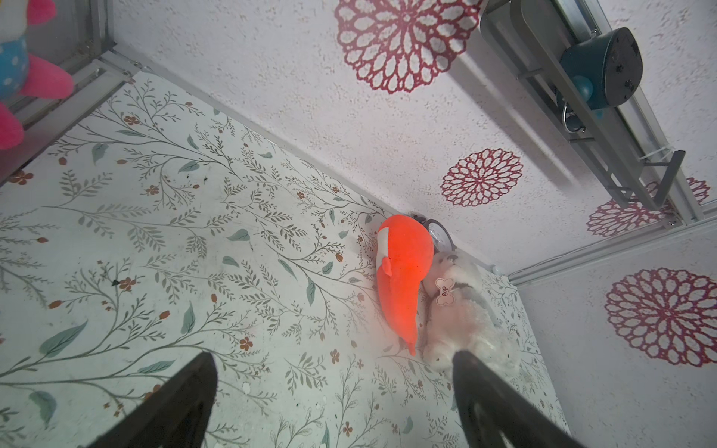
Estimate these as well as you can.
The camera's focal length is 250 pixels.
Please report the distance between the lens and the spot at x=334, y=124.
20 inches
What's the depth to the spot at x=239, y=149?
17 inches
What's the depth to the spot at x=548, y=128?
19 inches
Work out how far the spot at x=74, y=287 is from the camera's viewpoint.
9 inches
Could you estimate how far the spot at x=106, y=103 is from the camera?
13 inches
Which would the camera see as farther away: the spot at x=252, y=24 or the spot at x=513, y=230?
the spot at x=513, y=230
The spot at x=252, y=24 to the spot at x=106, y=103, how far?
9 inches
